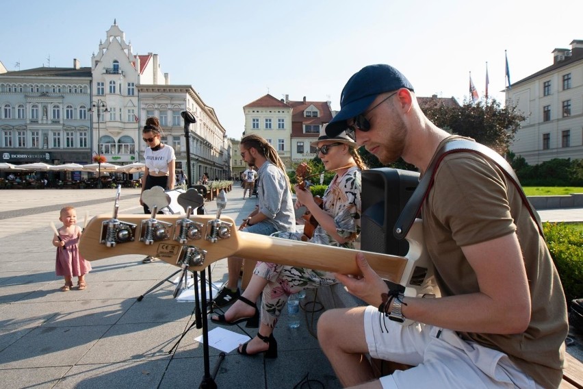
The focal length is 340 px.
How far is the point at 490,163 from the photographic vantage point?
1.12 meters

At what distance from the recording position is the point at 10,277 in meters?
4.60

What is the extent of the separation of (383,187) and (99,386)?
2.25 meters

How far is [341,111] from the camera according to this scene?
61.3 inches

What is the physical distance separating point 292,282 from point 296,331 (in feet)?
2.77

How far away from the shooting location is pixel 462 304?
1144mm

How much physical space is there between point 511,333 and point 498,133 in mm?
25090

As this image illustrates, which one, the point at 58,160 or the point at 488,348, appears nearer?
the point at 488,348

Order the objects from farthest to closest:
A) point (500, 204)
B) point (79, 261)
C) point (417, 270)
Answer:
point (79, 261)
point (417, 270)
point (500, 204)

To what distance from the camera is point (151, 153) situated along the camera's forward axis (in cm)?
503

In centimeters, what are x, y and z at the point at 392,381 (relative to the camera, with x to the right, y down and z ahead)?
(36, 66, 121)

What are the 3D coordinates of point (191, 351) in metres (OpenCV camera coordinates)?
(-0.79, 1.24, 2.70)

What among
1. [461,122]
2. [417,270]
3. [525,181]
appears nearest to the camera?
[417,270]

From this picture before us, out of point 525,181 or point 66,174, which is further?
point 66,174

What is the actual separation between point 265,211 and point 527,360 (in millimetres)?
2697

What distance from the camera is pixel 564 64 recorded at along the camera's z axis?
3800 cm

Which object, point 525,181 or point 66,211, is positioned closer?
point 66,211

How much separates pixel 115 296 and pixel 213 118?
7331 centimetres

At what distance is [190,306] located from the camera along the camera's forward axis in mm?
3586

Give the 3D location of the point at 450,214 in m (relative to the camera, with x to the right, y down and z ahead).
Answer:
(0.51, 0.06, 1.10)

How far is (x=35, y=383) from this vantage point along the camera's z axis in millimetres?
2277

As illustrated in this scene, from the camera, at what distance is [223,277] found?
472 cm

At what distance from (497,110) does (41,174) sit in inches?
2120
